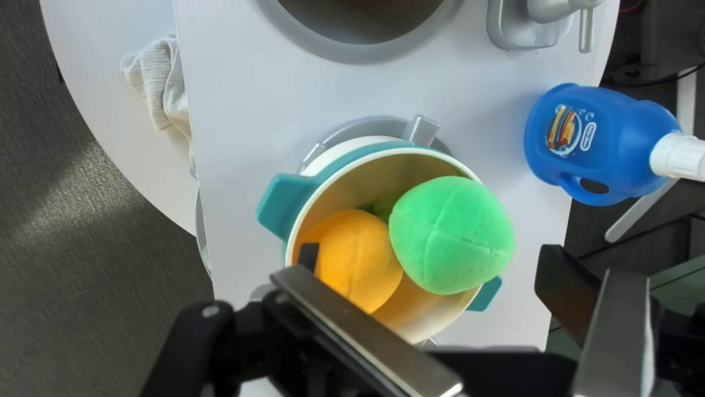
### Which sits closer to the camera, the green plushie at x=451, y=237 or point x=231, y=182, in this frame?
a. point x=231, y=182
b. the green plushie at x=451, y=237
b. the green plushie at x=451, y=237

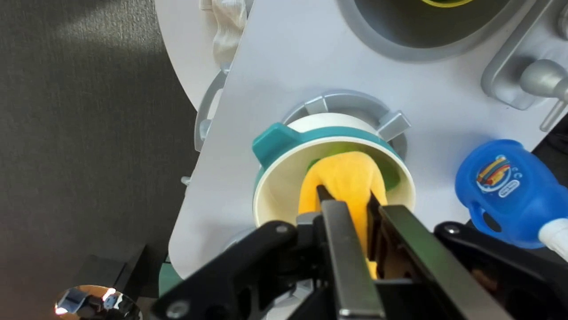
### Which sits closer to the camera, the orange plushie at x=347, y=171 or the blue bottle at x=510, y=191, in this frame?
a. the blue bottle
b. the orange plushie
b. the orange plushie

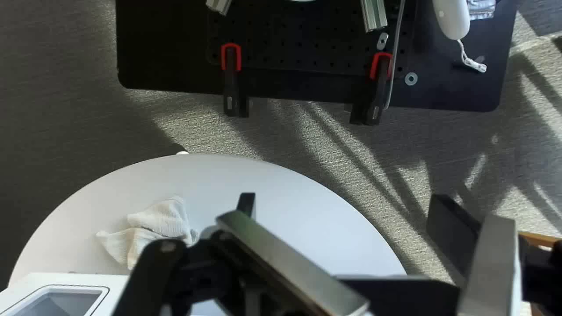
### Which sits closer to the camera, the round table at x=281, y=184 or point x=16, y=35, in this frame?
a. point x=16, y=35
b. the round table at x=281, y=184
b. the round table at x=281, y=184

